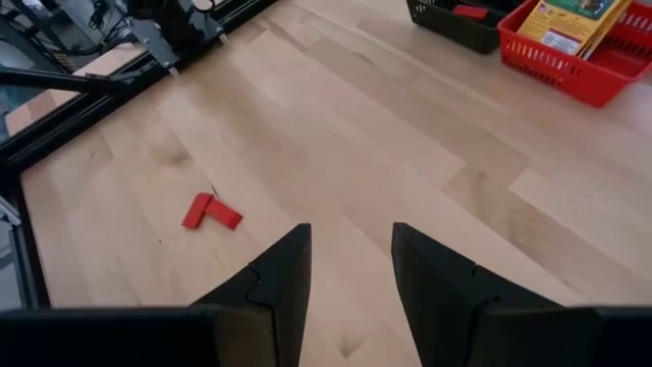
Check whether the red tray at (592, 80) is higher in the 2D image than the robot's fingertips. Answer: Yes.
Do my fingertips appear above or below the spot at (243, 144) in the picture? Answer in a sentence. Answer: In the picture, the fingertips are below the spot at (243, 144).
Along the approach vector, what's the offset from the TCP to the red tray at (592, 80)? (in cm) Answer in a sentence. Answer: Along the gripper's pointing direction, the red tray at (592, 80) lies ahead of the fingertips by 27.1 centimeters.
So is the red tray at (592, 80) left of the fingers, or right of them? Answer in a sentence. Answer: In the photo, the red tray at (592, 80) is found to the right of the gripper.
